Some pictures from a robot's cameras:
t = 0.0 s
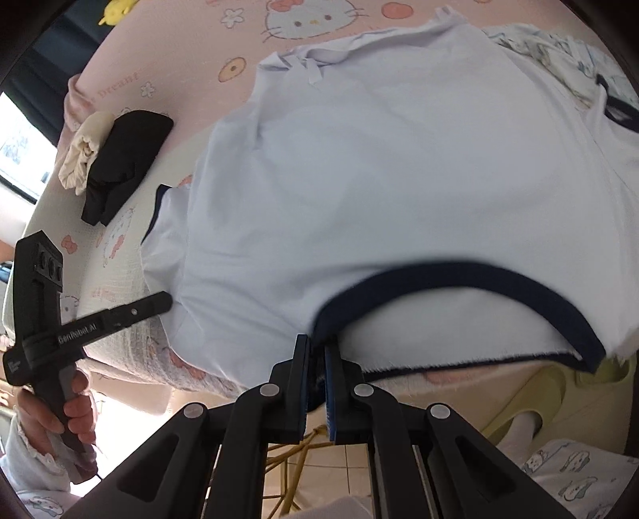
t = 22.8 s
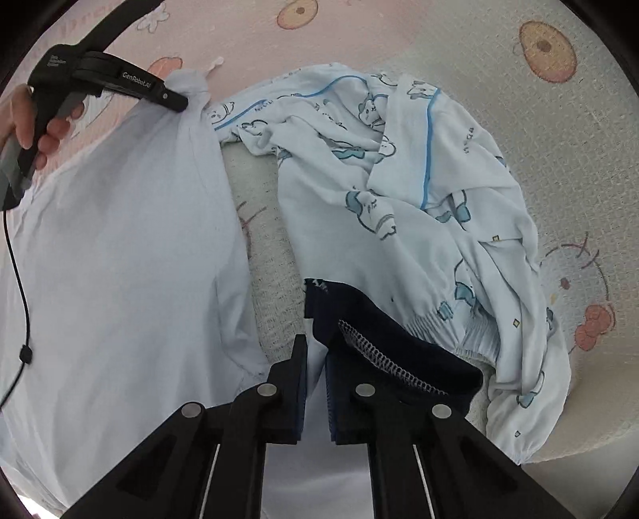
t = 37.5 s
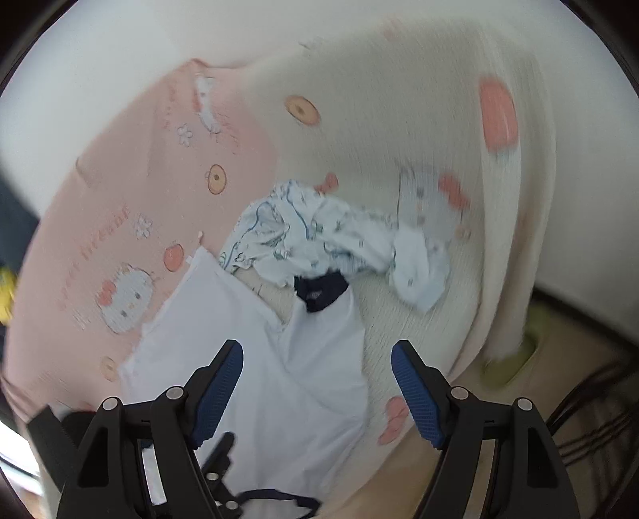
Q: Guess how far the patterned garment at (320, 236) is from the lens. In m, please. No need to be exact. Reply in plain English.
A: I'd say 0.30 metres.
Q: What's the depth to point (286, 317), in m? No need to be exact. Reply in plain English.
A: I'd say 0.31 metres.
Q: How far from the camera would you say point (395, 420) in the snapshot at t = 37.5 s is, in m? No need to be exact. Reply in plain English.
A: I'd estimate 0.19 metres.
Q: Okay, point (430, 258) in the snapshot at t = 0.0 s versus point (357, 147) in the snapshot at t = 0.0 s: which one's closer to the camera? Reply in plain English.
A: That's point (430, 258) in the snapshot at t = 0.0 s.
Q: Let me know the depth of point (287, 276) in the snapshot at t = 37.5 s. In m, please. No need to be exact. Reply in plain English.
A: Roughly 0.32 metres.
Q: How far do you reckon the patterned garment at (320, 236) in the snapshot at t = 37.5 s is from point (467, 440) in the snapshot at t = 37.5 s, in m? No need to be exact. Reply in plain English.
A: Around 0.27 metres, point to point.
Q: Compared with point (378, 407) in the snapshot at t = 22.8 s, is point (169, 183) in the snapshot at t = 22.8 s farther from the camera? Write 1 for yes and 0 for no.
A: 1
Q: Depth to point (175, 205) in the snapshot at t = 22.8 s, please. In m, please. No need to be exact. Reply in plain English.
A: 0.16 metres from the camera.
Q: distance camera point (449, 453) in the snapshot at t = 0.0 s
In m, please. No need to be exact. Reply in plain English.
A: Roughly 0.05 metres.
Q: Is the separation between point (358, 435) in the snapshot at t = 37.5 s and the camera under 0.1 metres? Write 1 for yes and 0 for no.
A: 0
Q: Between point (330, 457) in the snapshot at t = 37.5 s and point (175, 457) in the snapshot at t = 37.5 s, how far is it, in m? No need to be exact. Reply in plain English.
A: Around 0.21 metres.
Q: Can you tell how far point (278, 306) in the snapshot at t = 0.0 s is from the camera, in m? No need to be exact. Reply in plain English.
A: Its depth is about 0.13 metres.
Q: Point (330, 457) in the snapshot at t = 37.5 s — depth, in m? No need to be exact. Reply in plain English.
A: Roughly 0.20 metres.
